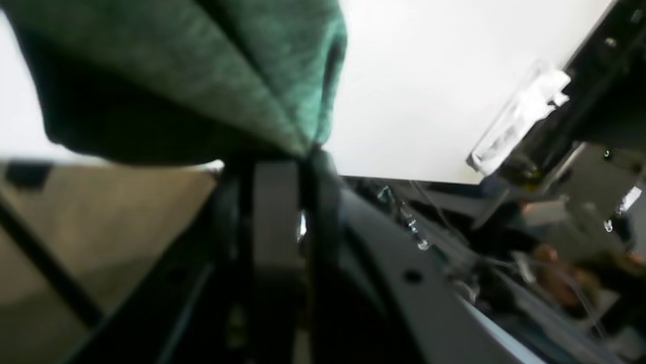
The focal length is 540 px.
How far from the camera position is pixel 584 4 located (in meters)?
0.99

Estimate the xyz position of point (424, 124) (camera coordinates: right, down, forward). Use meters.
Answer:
(0.127, -0.071, 0.712)

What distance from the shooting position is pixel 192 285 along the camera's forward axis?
0.08 m

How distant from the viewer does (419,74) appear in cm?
59.6

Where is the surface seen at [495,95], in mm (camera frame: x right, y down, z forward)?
(280, -138, 923)

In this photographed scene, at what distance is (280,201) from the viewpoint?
0.10 metres

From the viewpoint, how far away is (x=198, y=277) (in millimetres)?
81

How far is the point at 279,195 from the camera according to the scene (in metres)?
0.10

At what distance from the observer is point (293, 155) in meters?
0.11

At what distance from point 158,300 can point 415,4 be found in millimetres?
454

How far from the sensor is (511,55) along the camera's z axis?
83.9 cm

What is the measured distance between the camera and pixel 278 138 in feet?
0.35

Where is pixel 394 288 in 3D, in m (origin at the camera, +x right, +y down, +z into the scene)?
(0.010, 0.015, 0.077)
